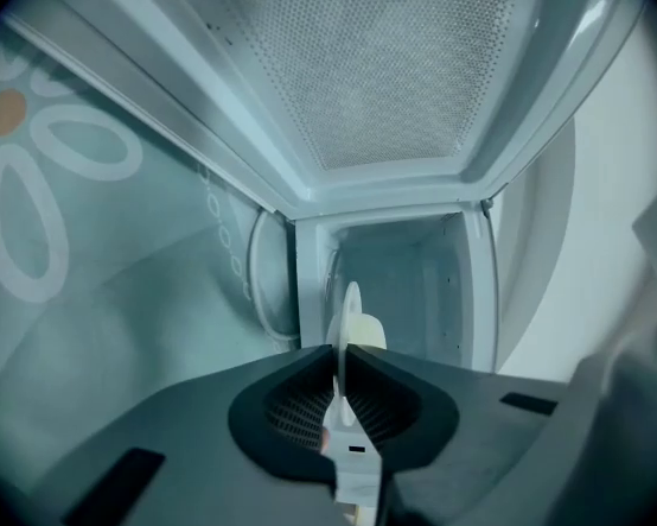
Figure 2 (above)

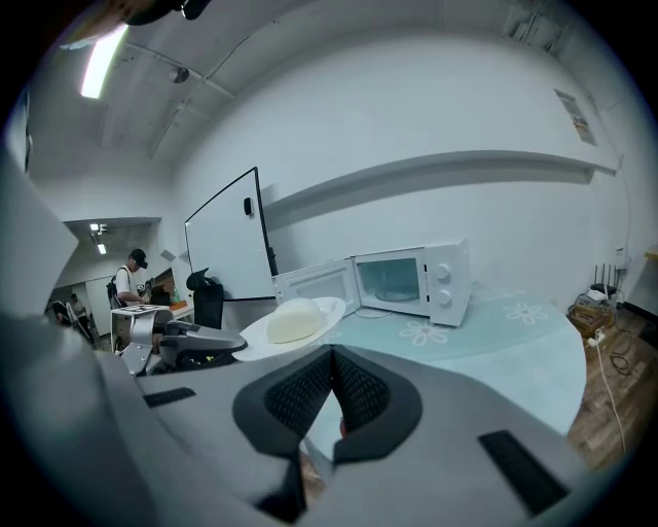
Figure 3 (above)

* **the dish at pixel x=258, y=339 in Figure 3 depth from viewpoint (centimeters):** 19.4
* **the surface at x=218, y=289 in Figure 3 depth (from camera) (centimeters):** 110.2
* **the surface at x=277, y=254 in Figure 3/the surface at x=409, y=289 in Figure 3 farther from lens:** surface at x=277, y=254 in Figure 3
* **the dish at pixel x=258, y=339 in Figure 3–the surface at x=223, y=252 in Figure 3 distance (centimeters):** 123.4
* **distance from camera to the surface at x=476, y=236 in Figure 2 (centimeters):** 16.9
